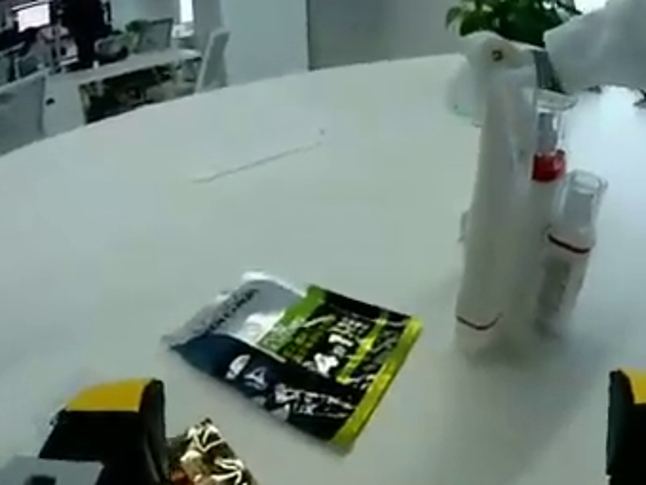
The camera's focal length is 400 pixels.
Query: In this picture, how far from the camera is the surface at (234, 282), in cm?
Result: roughly 35.0 centimeters
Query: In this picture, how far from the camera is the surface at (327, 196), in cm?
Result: roughly 47.3 centimeters
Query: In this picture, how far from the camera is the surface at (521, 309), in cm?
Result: roughly 26.7 centimeters
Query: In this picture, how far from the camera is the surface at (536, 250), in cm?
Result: roughly 24.0 centimeters
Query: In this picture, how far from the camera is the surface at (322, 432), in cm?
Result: roughly 22.0 centimeters
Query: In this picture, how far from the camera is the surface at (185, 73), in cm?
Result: roughly 296.4 centimeters
